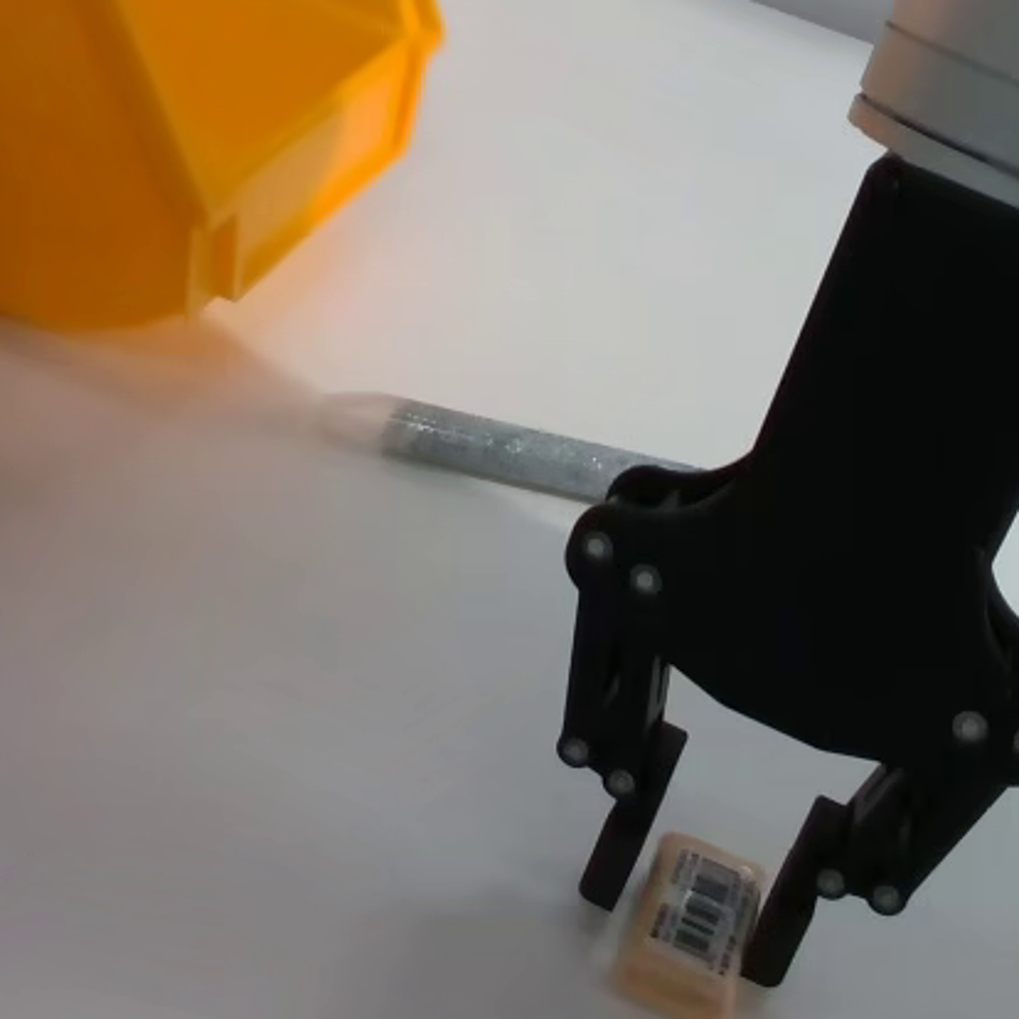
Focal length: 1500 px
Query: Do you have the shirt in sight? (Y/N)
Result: N
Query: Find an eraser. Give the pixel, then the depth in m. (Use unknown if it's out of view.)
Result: (692, 929), 0.283 meters
